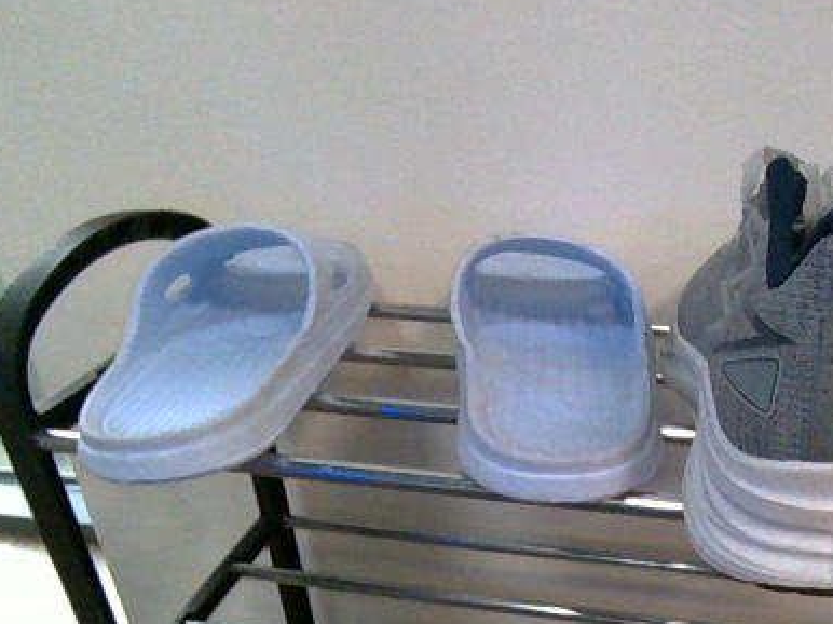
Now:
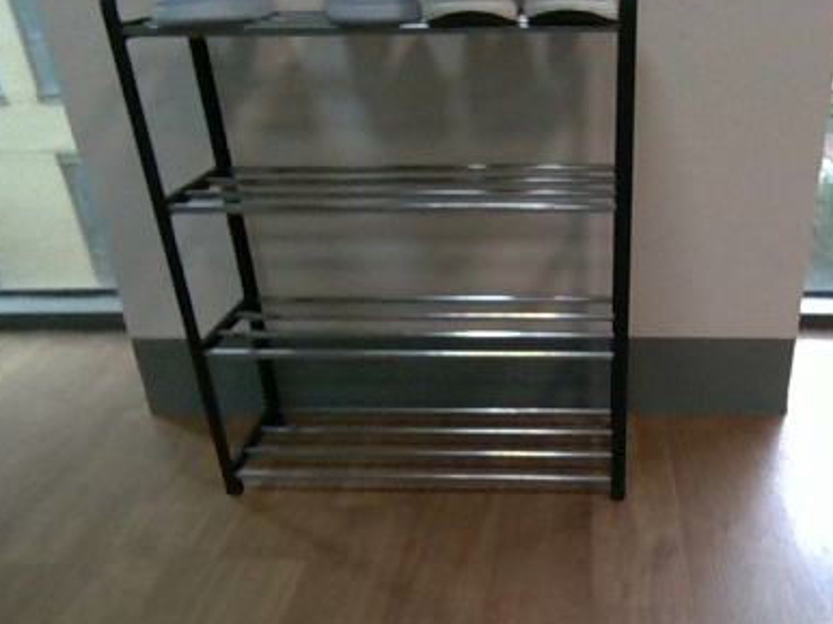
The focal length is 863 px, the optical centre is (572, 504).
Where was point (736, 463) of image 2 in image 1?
hidden
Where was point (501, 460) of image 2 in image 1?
hidden
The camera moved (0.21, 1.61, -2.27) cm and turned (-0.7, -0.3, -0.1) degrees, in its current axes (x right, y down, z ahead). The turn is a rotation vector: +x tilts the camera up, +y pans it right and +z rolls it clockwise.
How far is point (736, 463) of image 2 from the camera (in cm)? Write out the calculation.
Match in image 1: hidden, so can't triangulate
Depth by eye ≈ 116.1 cm
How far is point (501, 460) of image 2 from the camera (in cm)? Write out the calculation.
Match in image 1: hidden, so can't triangulate
Depth by eye ≈ 115.7 cm
